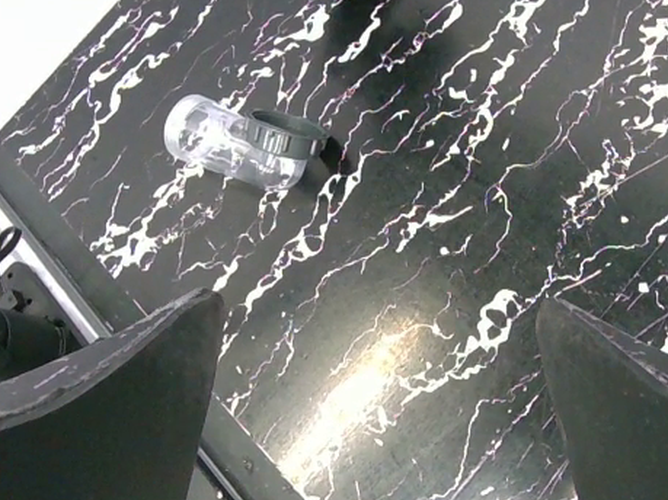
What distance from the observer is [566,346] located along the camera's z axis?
0.12 meters

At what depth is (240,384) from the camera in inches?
17.47

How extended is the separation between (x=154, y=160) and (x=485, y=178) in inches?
12.12

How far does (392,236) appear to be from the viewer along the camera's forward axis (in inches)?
17.09

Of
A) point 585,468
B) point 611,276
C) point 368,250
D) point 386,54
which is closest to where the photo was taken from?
point 585,468

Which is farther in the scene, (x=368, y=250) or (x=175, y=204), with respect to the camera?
(x=175, y=204)

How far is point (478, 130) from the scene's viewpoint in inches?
17.11

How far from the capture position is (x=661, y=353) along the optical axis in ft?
0.32

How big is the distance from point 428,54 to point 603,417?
1.378 feet

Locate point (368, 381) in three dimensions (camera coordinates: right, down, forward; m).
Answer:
(0.025, 0.094, 0.408)

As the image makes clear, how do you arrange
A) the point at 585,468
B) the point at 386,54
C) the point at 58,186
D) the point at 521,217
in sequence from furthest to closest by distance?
the point at 58,186 → the point at 386,54 → the point at 521,217 → the point at 585,468

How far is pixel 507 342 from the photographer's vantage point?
381 mm

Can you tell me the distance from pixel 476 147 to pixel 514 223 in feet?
0.23

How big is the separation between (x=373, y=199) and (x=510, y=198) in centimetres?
10.6

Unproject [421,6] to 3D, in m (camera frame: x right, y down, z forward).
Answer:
(0.077, -0.214, 0.489)

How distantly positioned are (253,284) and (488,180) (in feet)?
0.66

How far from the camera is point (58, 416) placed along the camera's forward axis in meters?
0.08

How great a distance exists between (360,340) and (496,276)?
10.9 centimetres

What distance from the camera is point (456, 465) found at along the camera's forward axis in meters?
0.37

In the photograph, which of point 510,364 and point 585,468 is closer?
point 585,468

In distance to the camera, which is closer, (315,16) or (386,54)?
(386,54)

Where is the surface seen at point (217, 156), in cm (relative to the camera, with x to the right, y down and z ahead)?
(-9.2, -7.5, 46.0)

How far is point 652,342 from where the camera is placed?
34.7 centimetres
